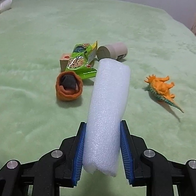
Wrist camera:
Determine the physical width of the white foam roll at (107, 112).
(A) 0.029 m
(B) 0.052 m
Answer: (A) 0.029 m
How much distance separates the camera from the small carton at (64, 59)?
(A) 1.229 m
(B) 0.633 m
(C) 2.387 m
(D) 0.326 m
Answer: (D) 0.326 m
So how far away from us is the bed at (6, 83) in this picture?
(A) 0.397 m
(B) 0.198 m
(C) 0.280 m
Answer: (C) 0.280 m
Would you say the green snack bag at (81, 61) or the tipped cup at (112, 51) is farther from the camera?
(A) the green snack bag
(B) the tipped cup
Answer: (B) the tipped cup
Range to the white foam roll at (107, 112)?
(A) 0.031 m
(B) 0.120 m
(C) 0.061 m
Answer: (B) 0.120 m
